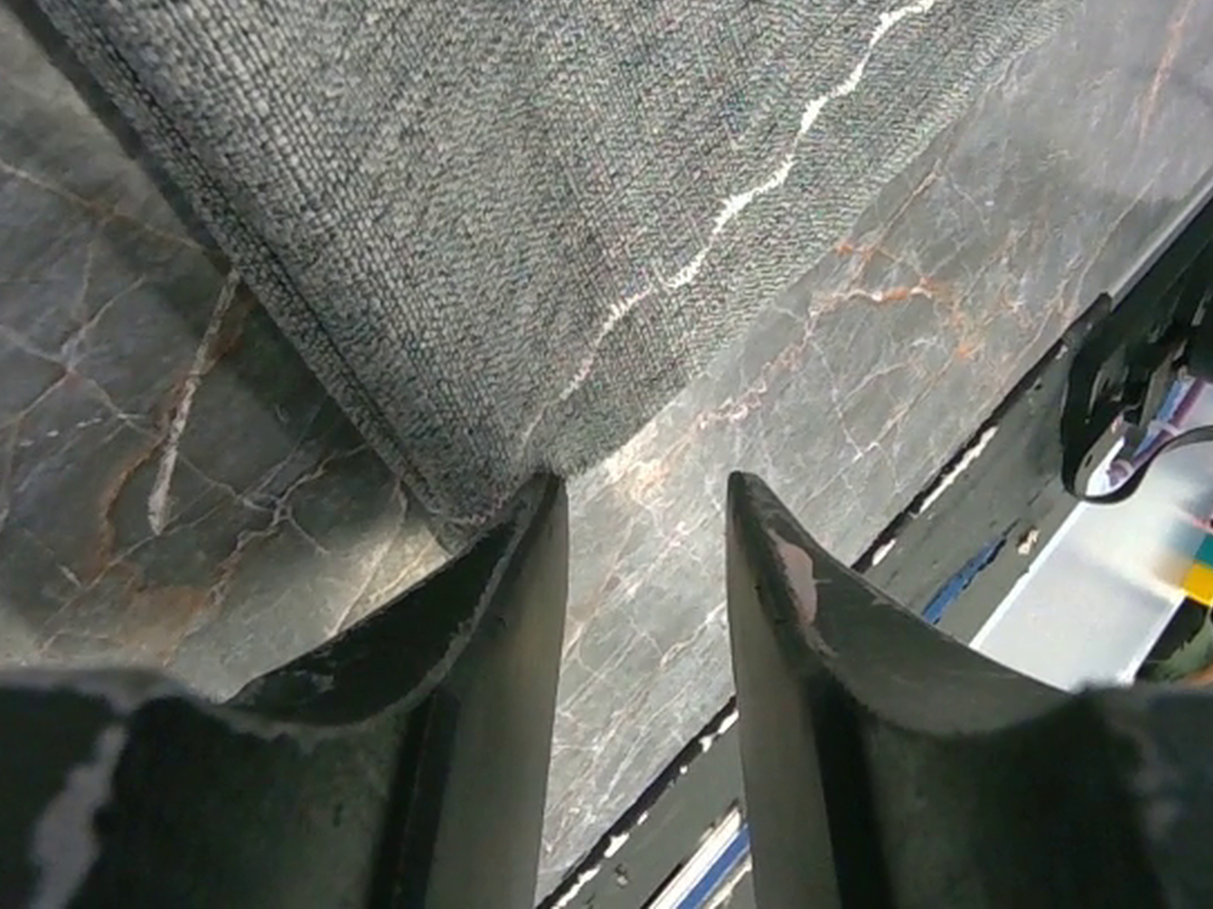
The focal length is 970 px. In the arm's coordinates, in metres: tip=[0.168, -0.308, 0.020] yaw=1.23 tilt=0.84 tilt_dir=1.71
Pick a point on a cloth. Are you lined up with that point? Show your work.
Cloth: at (529, 79)
Spot straight below the gripper: (600, 471)
Gap right in the picture ≈ -0.011 m
Gap up in the picture ≈ 0.064 m
Picture right, in the arm's axes = (cos(yaw), sin(yaw)) = (cos(1.23), sin(1.23)) = (0.334, 0.942)
Picture up, in the arm's axes = (-sin(yaw), cos(yaw)) = (-0.942, 0.334)
Move = gap right * picture right + gap up * picture up = -0.011 * (0.334, 0.942) + 0.064 * (-0.942, 0.334) = (-0.064, 0.011) m
New position = tip + move = (0.168, -0.308) + (-0.064, 0.011) = (0.104, -0.297) m
Distance to move = sqrt((-0.064)^2 + 0.011^2) = 0.065 m
Lined up (within 0.02 m)? 0.065 >= 0.02, so no
